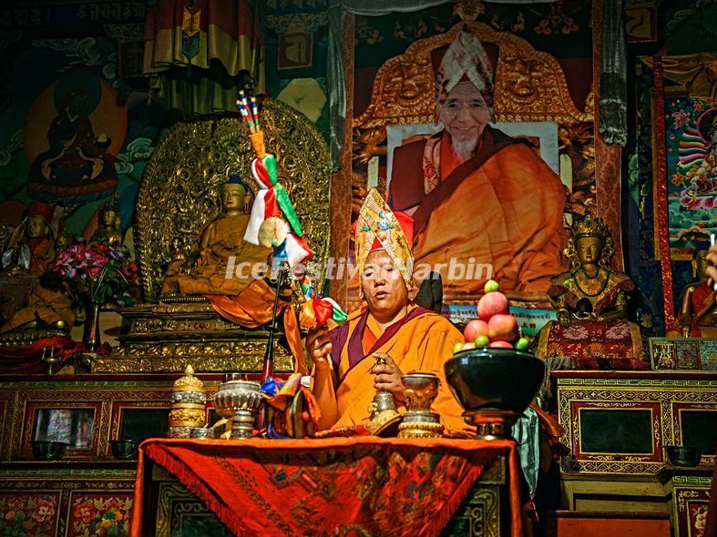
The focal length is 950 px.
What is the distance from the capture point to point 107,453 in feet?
17.0

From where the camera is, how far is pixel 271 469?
3.11 metres

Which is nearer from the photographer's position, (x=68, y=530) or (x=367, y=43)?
(x=68, y=530)

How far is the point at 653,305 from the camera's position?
561 cm

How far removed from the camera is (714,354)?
4.75m

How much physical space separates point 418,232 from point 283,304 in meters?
1.08

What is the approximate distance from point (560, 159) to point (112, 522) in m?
3.33

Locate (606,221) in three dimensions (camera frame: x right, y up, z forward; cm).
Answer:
(148, 28, 567)

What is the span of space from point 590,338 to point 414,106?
77.4 inches

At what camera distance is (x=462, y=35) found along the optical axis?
20.3 feet

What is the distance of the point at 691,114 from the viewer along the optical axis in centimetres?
588

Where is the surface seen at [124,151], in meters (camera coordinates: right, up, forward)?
(-1.59, 0.80, 6.48)

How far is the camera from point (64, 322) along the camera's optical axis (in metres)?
5.76

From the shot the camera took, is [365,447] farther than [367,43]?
No

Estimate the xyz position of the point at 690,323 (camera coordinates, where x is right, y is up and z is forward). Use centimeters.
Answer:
(184, -31, 530)

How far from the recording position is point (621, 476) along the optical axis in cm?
462

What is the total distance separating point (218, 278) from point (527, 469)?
244 cm

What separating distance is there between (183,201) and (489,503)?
148 inches

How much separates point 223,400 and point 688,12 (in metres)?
4.25

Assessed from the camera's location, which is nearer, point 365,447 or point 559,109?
point 365,447

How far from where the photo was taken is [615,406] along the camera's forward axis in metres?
4.71

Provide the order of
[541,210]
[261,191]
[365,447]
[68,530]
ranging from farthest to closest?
[541,210]
[68,530]
[261,191]
[365,447]

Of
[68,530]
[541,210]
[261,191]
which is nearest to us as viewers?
[261,191]
